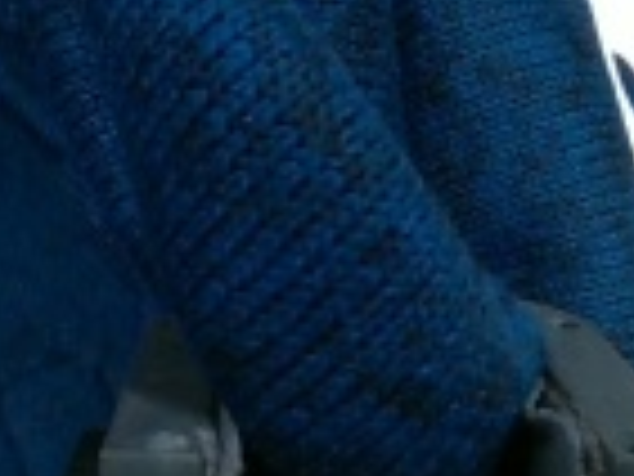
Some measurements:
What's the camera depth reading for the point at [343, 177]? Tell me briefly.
Close to 7.9 cm.
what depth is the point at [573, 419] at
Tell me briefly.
Close to 8.0 cm.
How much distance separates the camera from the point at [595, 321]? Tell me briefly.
About 10.7 cm from the camera.
